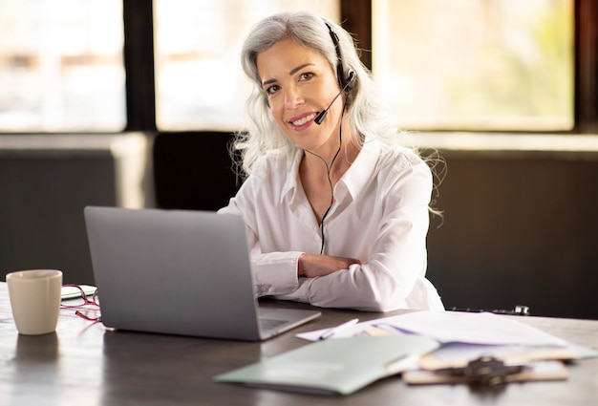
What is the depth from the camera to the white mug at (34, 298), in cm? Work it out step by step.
Edge pixels: (35, 269), (34, 335)
Physical span across the view ≈ 9.8 cm
Span in pixels = √((35 − 34)² + (335 − 269)²) = 66 px
Focal length ≈ 1540 px
Distance = focal length × physical span ÷ span in pixels = 1540 × 9.8 ÷ 66 = 228.7 cm
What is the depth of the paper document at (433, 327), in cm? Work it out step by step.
Edge pixels: (296, 335), (568, 342)
Physical span across the view ≈ 38.1 cm
Span in pixels = √((568 − 296)² + (342 − 335)²) = 272 px
Distance = focal length × physical span ÷ span in pixels = 1540 × 38.1 ÷ 272 = 215.7 cm
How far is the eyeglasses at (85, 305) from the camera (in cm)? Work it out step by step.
Edge pixels: (60, 305), (99, 305)
Physical span across the view ≈ 6.5 cm
Span in pixels = 99 − 60 = 39 px
Distance = focal length × physical span ÷ span in pixels = 1540 × 6.5 ÷ 39 = 256.7 cm
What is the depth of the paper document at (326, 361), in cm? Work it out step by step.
Edge pixels: (215, 377), (432, 351)
Physical span across the view ≈ 28.7 cm
Span in pixels = √((432 − 215)² + (377 − 351)²) = 219 px
Distance = focal length × physical span ÷ span in pixels = 1540 × 28.7 ÷ 219 = 201.8 cm
